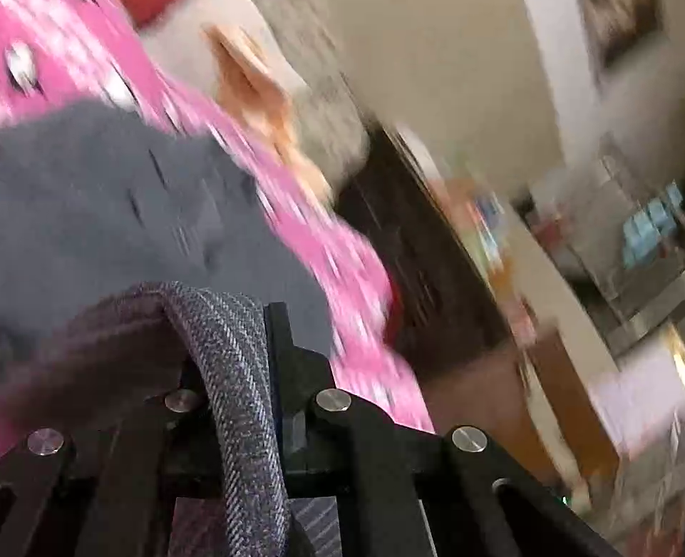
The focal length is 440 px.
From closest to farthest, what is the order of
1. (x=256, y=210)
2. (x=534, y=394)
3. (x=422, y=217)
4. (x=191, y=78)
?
(x=256, y=210), (x=191, y=78), (x=534, y=394), (x=422, y=217)

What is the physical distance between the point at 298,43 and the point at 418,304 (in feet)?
2.575

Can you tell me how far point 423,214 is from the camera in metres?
1.363

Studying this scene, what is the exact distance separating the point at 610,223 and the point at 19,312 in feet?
9.506

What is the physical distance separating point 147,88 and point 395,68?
4.032 ft

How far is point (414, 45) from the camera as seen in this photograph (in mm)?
1383

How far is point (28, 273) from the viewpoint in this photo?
0.193m

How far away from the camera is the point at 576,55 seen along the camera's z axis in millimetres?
1668

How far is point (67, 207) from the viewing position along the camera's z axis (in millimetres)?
239

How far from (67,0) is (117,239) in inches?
10.02

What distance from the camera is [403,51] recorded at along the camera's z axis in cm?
139.2

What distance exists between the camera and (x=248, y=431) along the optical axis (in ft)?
0.250

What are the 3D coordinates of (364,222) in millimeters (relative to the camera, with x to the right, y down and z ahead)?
(75, -186, 1472)

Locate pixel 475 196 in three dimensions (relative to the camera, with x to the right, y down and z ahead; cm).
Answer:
(55.4, -31.7, 174.0)

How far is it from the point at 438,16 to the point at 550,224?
5.272 feet

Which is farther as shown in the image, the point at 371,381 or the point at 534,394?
the point at 534,394

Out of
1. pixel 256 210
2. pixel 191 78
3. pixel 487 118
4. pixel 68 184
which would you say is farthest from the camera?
pixel 487 118

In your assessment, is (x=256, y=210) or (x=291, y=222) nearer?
(x=256, y=210)

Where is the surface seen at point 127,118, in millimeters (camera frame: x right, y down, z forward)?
(-193, -145, 347)

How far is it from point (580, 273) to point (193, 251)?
254.8 cm

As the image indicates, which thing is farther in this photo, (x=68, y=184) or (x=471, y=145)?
(x=471, y=145)

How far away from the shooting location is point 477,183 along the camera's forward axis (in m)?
1.773

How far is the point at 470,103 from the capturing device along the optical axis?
5.557 feet
